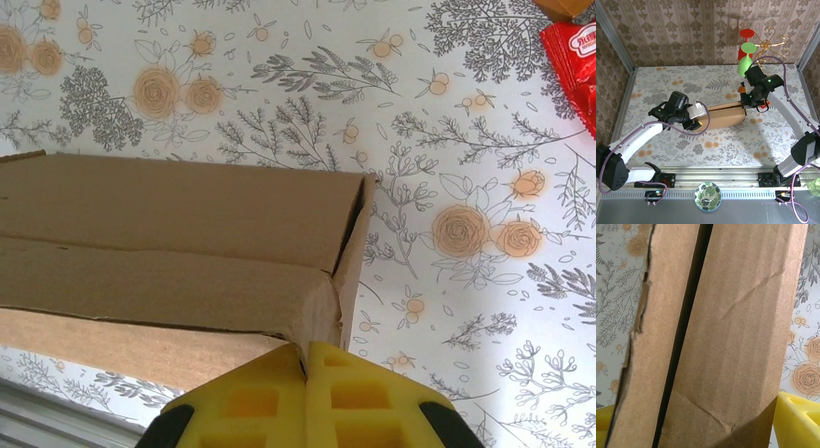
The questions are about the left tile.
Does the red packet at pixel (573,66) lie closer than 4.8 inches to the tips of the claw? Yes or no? no
